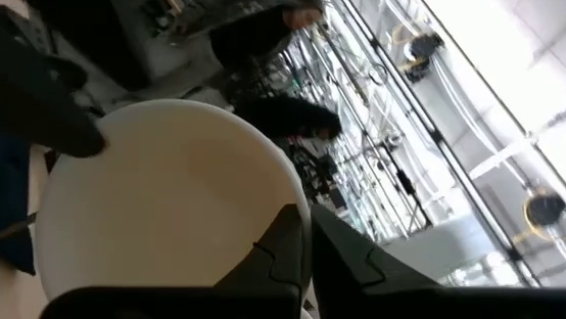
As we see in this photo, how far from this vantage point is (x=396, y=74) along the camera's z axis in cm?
403.8

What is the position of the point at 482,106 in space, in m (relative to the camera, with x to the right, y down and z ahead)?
(2.056, -0.542, 3.479)

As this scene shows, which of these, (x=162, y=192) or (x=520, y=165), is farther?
(x=520, y=165)

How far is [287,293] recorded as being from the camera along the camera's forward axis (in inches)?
1.38

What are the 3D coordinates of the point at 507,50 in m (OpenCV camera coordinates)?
(1.954, -0.950, 2.950)

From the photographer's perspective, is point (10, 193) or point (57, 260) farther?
point (10, 193)

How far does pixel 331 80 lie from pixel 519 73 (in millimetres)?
2374

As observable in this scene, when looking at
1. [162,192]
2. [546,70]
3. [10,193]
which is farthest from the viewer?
[546,70]

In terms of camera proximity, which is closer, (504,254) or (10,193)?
(10,193)

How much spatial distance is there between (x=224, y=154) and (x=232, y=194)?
0.017 meters

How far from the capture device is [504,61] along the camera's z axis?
303.1 cm

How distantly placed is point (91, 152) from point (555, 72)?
11.170 ft

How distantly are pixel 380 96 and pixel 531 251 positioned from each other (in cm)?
237.4

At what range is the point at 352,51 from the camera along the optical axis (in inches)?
185.52

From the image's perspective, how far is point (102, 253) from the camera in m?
0.110

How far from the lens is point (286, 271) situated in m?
0.063

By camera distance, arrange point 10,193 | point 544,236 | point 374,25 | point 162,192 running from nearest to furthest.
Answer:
point 162,192
point 10,193
point 544,236
point 374,25

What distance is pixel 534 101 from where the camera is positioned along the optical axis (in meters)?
2.894

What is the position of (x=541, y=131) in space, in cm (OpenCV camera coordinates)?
(221.0, -23.9, 289.2)

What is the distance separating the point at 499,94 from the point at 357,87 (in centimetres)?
181.7

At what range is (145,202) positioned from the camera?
11.8 centimetres

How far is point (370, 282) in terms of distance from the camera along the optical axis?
0.194ft

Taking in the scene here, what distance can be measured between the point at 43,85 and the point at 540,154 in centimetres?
372.1
